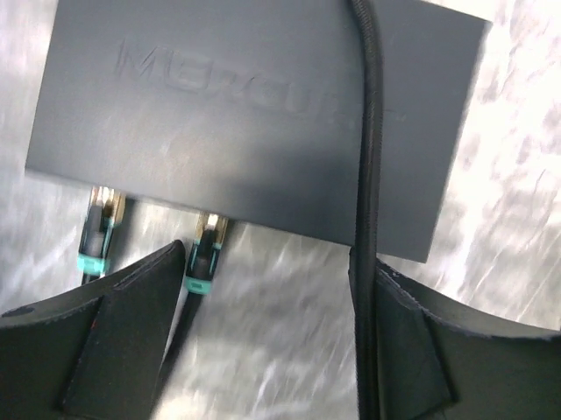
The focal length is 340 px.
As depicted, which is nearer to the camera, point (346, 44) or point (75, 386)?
point (75, 386)

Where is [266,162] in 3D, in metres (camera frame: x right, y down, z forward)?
(-0.005, -0.020, 0.135)

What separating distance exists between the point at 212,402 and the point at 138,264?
88 millimetres

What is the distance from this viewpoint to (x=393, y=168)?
139 mm

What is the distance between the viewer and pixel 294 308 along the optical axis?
0.530 ft

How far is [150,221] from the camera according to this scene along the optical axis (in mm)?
153

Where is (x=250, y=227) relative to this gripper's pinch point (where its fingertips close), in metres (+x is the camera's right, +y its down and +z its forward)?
(-0.007, -0.011, 0.008)

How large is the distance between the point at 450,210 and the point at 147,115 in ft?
0.466

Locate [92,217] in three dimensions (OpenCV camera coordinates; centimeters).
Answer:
(-7.7, 0.2, 14.1)

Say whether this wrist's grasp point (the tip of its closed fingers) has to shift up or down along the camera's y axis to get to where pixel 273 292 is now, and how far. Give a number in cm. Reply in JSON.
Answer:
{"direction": "down", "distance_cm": 2.0}

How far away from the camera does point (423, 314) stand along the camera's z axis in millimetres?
77

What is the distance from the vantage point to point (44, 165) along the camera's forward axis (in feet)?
0.424

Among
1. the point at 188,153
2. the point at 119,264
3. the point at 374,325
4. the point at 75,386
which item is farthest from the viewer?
the point at 119,264

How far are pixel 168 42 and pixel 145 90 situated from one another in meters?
0.020

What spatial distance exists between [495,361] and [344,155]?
0.098 metres

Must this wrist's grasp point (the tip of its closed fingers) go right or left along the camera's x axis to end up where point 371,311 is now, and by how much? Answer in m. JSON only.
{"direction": "right", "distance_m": 0.036}

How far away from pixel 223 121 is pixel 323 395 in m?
0.136

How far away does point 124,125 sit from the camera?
0.130 meters

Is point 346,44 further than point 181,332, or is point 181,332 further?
point 181,332

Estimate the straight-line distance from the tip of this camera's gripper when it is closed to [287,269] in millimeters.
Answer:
17

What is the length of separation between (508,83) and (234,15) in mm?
132

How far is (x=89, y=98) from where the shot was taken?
128 mm

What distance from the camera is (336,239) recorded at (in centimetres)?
13.9

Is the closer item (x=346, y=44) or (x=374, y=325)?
(x=374, y=325)

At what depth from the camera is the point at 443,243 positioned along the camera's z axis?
16.5cm

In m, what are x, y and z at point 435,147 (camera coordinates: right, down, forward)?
(0.064, -0.027, 0.139)

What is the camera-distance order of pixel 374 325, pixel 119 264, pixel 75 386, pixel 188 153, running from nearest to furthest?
pixel 75 386 → pixel 374 325 → pixel 188 153 → pixel 119 264
